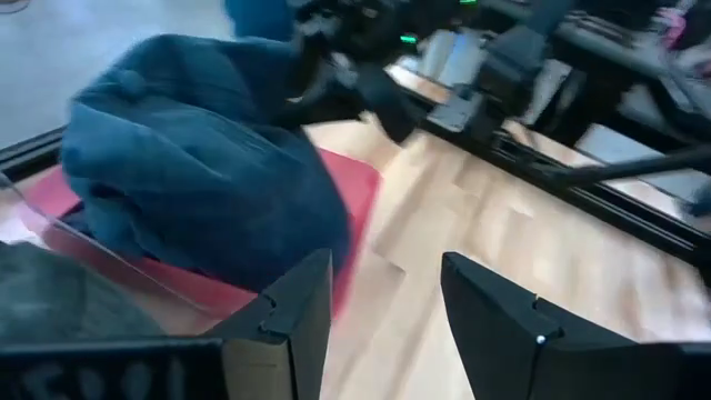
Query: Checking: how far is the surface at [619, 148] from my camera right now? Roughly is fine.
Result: 78 centimeters
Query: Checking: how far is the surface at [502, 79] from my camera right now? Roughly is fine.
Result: 49 centimeters
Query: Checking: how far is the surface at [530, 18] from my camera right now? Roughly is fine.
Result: 47 centimeters
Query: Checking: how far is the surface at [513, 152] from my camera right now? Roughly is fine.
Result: 58 centimeters
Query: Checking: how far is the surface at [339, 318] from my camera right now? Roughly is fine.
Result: 33 centimeters
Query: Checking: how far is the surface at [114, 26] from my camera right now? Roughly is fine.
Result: 226 centimeters
